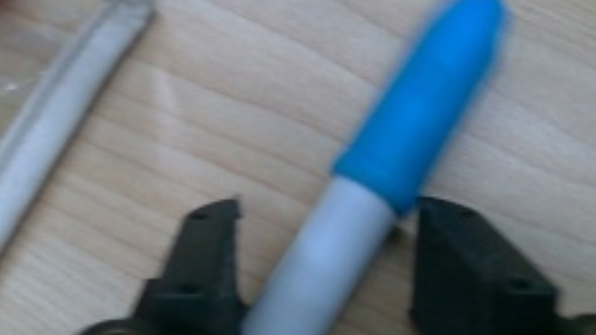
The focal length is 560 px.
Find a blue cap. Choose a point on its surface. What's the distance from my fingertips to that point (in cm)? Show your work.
Where the fingertips would meet: at (324, 236), depth ≈ 11.2 cm
Blue cap: at (423, 90), depth ≈ 10.7 cm
Ahead = object depth - fingertip depth = 10.7 - 11.2 = -0.5 cm
Right of the fingertips ≈ 1.9 cm
Down from the fingertips ≈ -2.8 cm
Total distance = √(ahead² + right² + down²) = √((-0.5)² + 1.9² + (-2.8)²) = 3.4 cm
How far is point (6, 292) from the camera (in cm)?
11.6
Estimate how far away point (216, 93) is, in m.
0.122
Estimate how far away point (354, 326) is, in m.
0.111
